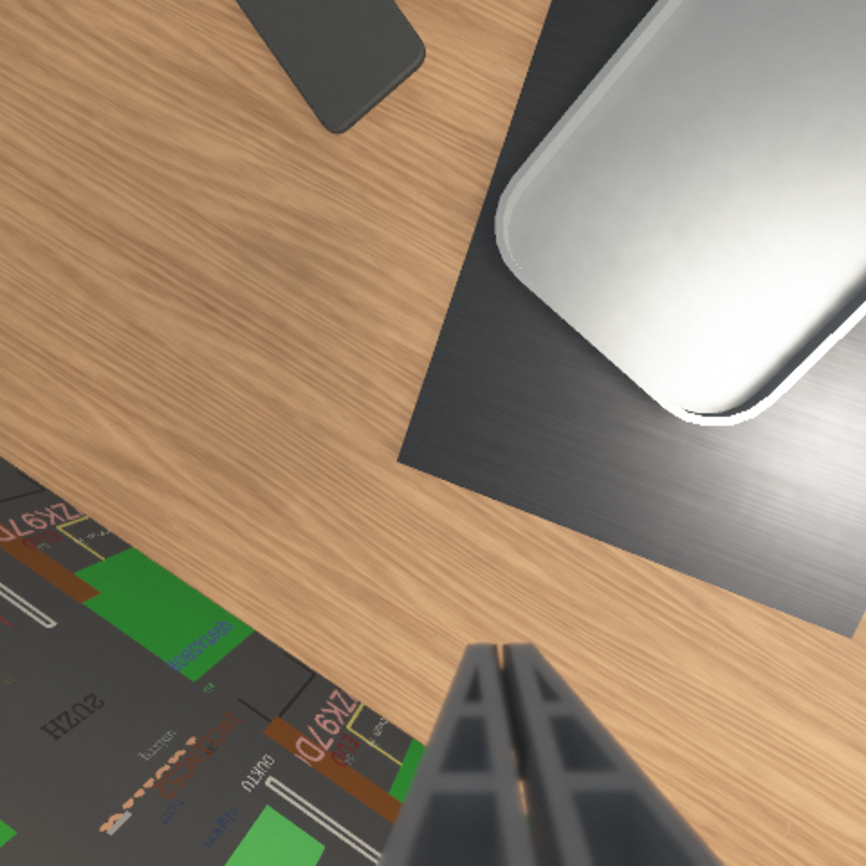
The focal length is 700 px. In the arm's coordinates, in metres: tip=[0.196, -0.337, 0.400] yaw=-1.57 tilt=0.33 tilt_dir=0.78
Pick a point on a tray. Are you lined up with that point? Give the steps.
Tray: at (787, 172)
Where the gripper would land: (566, 424)
Offset right in the image ≈ 0.105 m
Offset up in the image ≈ 0.128 m
Image right, in the arm's axes = (cos(yaw), sin(yaw)) = (cos(-1.57), sin(-1.57)) = (0.001, -1.000)
Image up, in the arm's axes = (-sin(yaw), cos(yaw)) = (1.000, 0.001)
Move = offset right * image right + offset up * image up = 0.105 * (0.001, -1.000) + 0.128 * (1.000, 0.001) = (0.128, -0.105) m
Goal = tip + move = (0.196, -0.337) + (0.128, -0.105) = (0.324, -0.442) m
Length of the move = sqrt(0.128^2 + (-0.105)^2) = 0.166 m
Lined up (within 0.02 m)? 0.166 >= 0.02, so no
